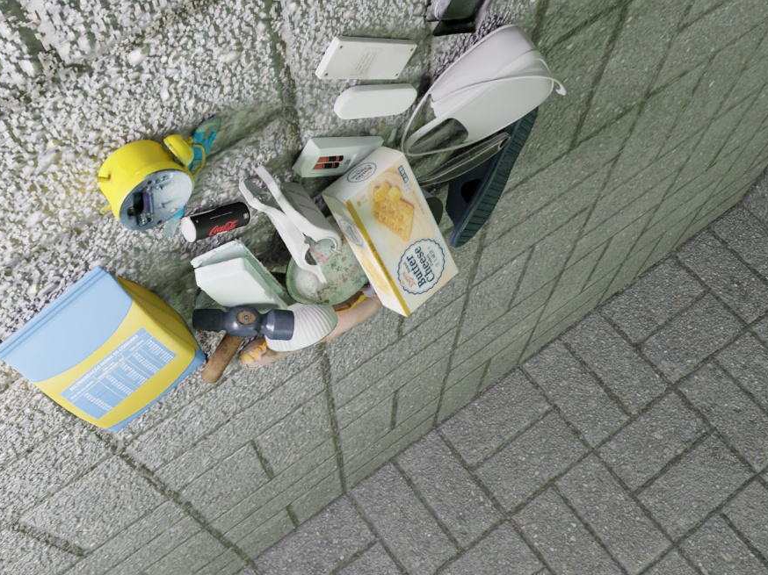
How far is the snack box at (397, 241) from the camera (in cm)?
106.7
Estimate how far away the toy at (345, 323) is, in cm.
134.3
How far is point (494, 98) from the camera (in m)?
1.049
